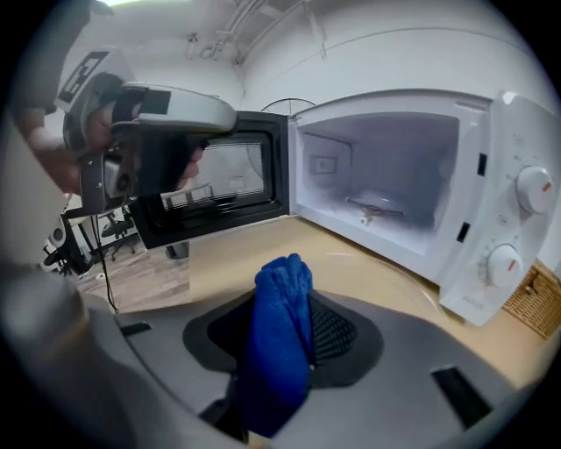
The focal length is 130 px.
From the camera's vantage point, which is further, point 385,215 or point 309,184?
point 309,184

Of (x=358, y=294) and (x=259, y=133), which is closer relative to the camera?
(x=358, y=294)

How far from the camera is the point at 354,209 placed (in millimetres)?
313

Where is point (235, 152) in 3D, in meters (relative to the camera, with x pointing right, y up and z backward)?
(-0.097, 0.148, -0.241)

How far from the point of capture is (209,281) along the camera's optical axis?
17.0 cm

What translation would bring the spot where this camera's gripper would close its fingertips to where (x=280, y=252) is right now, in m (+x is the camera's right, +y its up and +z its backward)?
(0.001, 0.005, -0.123)

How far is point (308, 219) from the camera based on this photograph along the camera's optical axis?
1.022 feet

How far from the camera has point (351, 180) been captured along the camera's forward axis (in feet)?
1.442

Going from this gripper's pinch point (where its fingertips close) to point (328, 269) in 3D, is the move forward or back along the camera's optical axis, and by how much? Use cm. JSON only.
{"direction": "forward", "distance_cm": 8.3}

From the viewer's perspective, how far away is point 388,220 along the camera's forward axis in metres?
0.252

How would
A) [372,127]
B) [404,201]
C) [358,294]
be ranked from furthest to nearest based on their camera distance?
[404,201] > [372,127] > [358,294]

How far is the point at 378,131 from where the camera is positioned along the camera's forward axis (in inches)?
8.85

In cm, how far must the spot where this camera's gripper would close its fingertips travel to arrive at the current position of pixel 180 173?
14.2

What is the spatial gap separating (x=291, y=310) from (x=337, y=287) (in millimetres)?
102

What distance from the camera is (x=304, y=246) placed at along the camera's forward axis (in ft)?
0.793

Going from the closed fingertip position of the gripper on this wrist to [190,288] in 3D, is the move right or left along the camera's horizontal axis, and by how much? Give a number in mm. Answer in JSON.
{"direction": "left", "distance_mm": 126}

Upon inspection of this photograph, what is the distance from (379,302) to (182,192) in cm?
37.1

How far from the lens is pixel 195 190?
0.235 m

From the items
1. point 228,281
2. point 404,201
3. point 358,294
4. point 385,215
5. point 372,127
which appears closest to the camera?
point 358,294

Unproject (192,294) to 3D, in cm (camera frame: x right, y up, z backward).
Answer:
(-12.5, -9.5, -14.9)

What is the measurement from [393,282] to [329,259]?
10.6 centimetres

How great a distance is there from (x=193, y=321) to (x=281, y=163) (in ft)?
0.987

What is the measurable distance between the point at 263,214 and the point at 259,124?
19.5 centimetres

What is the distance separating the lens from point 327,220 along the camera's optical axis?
0.877 feet

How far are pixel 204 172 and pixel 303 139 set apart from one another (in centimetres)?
22.7

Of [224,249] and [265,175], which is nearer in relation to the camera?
[224,249]

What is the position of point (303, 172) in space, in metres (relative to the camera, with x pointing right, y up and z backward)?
(0.051, 0.131, -0.315)
